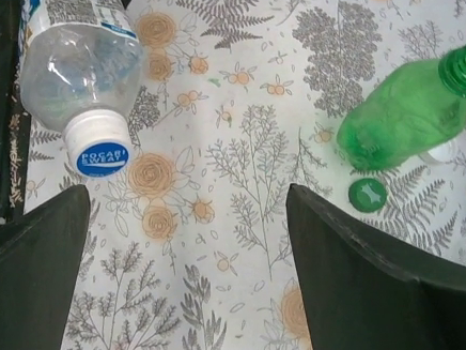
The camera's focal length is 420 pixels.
Leave the leftmost of the two items and take the other. Which one gets taken, the white cap @ (97,140) or the green cap @ (368,195)? The green cap.
Reading the picture as a north-up map, is the white cap @ (97,140) further south than the green cap @ (368,195)? No.
Looking through the camera, which side of the green cap @ (368,195) does the white cap @ (97,140) sit on, right or left? Left.
In the camera image, does the green bottle @ (418,109) fail to be on the gripper's left? Yes.
With one ping from a sonar on the camera, would it pick up the echo off the white cap @ (97,140) before the one off the green cap @ (368,195)? Yes.
To move the green bottle @ (418,109) closer to the middle of the picture, which way would it have to go, left or right? Left.
